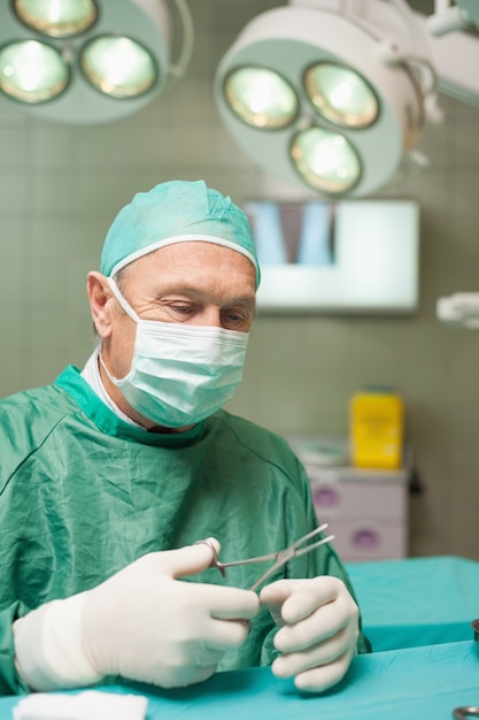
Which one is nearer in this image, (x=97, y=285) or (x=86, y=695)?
(x=86, y=695)

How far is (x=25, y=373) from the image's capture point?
4113 mm

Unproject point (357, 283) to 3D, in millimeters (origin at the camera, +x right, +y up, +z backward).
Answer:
(601, 388, -3895)

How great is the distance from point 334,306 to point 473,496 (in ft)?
4.01

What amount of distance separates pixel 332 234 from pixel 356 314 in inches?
17.0

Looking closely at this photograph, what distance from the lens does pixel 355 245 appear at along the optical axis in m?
3.89

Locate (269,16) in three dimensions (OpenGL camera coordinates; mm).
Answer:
(64, 737, -1647)

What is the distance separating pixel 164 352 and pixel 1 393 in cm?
312

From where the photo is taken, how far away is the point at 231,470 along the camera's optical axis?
4.49ft

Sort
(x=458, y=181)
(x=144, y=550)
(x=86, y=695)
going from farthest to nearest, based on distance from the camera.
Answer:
(x=458, y=181) → (x=144, y=550) → (x=86, y=695)

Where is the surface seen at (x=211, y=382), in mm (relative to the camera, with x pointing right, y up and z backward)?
(-45, -37, -1262)

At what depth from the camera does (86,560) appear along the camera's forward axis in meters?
1.17

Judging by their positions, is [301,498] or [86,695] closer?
[86,695]

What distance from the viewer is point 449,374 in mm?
3963

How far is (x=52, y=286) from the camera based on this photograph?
4078mm

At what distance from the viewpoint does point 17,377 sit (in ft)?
13.5

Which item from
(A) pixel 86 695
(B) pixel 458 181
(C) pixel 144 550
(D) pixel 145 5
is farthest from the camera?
(B) pixel 458 181

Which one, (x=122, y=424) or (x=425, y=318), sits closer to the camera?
(x=122, y=424)

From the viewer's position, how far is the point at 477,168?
12.8 ft

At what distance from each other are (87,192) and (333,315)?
1.45 m

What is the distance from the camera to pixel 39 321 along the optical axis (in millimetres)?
4086

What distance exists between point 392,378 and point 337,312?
17.8 inches

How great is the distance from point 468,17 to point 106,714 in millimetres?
1264
